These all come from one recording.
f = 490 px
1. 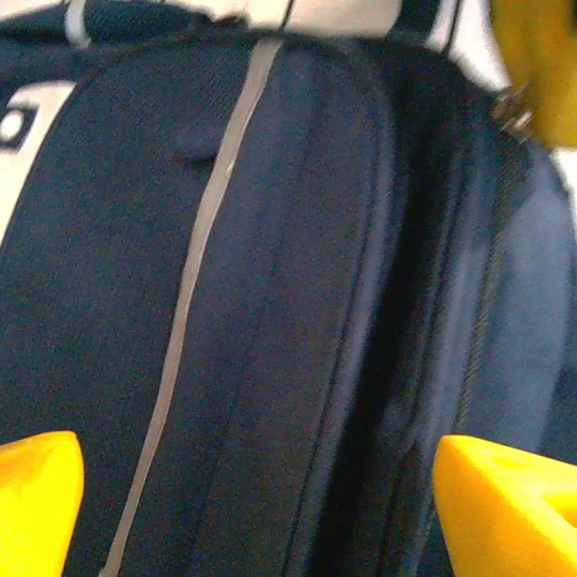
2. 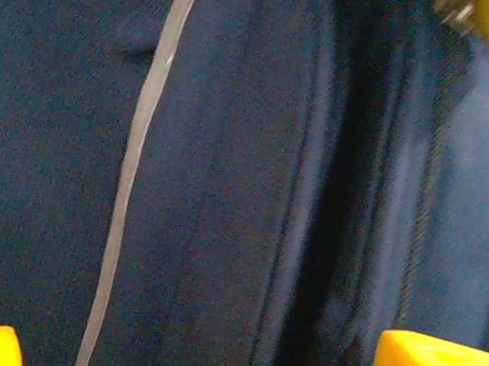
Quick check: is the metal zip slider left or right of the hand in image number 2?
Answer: Right.
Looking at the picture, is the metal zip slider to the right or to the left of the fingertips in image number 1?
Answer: Right.
